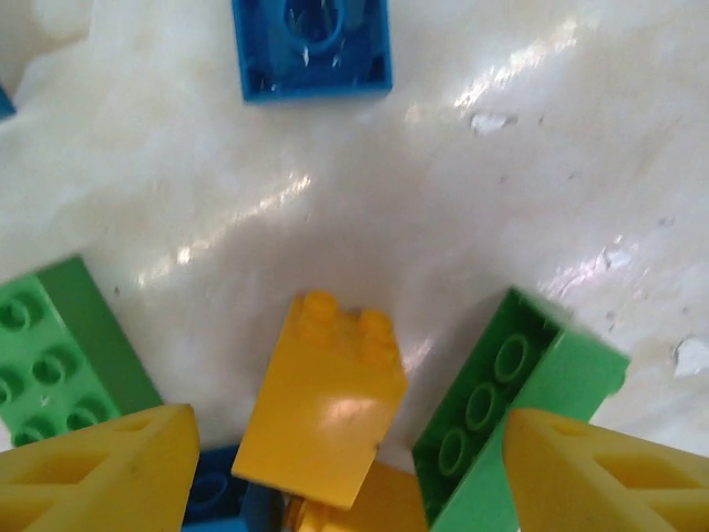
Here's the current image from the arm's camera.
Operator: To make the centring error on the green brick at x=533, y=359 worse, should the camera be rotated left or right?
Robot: left
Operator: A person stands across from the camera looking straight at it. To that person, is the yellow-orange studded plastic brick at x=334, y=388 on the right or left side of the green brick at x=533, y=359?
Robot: right
